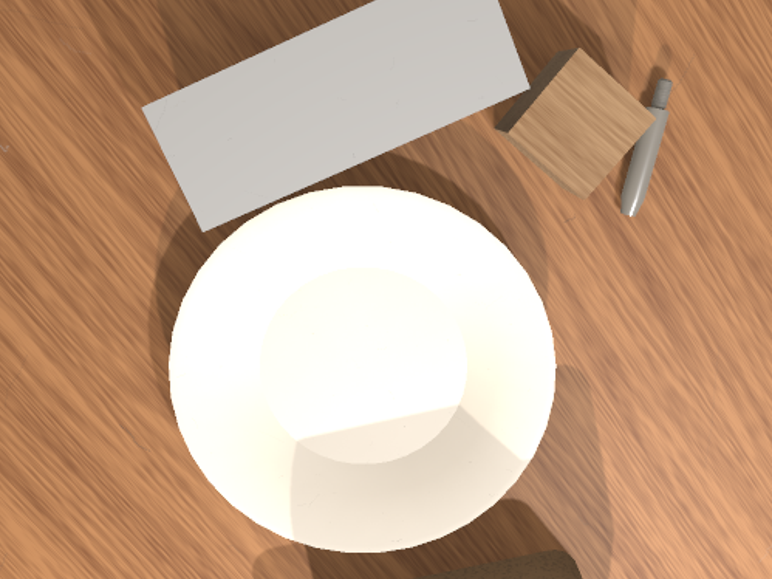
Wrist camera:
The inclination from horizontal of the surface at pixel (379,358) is 0 deg.
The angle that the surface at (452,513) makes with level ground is 25 deg.
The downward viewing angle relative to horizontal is 77 deg.
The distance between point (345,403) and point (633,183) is 0.14 m.
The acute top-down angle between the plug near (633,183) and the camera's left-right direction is 78 deg.
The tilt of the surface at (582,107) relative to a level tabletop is 0 deg.
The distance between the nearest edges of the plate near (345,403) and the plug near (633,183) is 0.05 m.
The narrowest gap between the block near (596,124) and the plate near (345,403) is 0.03 m.
